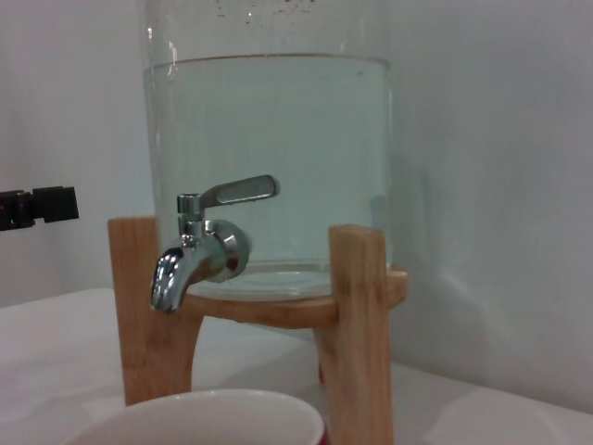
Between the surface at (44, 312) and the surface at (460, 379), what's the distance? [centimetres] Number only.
49.8
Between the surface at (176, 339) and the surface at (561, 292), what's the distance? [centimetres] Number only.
26.5
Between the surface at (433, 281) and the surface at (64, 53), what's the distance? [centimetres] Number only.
59.4
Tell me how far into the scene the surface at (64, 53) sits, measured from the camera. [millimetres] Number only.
763
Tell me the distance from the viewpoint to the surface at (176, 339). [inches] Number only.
14.8
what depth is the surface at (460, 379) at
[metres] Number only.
0.449
